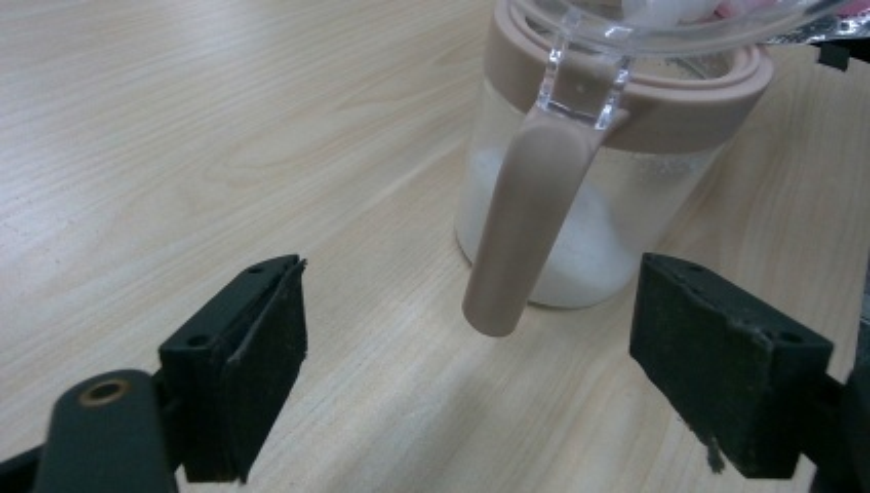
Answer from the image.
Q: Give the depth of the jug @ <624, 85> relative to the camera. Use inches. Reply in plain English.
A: The camera sees the jug @ <624, 85> at a depth of 3.8 in.
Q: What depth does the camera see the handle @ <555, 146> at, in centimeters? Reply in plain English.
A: Seen from the camera, the handle @ <555, 146> lies at a depth of 9.5 cm.
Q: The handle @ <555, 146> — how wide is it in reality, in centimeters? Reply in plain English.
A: The physical width of the handle @ <555, 146> comes out to 1.7 cm.
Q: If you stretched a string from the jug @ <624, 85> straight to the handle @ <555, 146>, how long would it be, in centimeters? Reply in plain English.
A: As the crow flies, the jug @ <624, 85> to the handle @ <555, 146> is 2.0 cm.
